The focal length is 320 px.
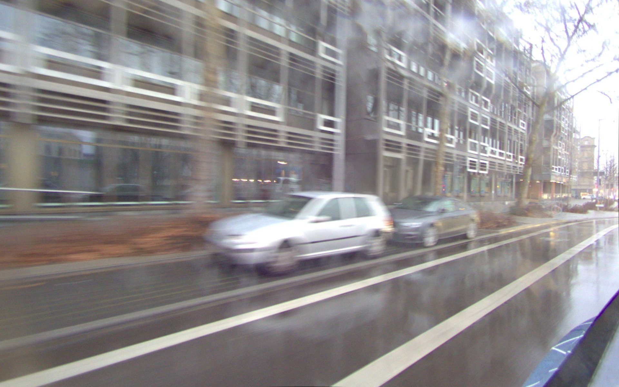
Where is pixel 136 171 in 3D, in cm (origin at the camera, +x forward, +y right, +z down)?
(2473, -1307, -138)

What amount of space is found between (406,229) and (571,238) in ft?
22.6

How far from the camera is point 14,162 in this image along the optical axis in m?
10.5

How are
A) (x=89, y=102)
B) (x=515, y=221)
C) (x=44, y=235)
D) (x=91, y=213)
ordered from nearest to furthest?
(x=44, y=235) < (x=89, y=102) < (x=91, y=213) < (x=515, y=221)

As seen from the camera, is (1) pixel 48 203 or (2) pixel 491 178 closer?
(1) pixel 48 203

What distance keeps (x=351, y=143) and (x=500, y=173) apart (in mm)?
26549

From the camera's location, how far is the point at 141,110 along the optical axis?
11958 mm

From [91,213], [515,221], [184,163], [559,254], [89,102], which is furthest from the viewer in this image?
[184,163]

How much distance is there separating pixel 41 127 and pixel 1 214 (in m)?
3.20

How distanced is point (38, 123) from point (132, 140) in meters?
3.04

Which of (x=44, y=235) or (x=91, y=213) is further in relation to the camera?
(x=91, y=213)

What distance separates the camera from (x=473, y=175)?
29.8 meters

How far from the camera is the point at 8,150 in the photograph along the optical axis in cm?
1032

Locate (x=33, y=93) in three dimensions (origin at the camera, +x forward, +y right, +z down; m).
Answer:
(9.86, -8.37, -2.87)

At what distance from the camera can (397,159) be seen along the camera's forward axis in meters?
21.5

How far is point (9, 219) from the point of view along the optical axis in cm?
995

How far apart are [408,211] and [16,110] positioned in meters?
11.9

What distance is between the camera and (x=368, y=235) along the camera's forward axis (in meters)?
6.95

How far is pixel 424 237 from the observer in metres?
8.67

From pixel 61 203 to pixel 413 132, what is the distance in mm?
20125

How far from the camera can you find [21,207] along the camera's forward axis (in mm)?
10663

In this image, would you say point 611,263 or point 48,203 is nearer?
point 611,263

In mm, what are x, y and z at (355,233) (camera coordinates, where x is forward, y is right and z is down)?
(6736, 1058, 882)
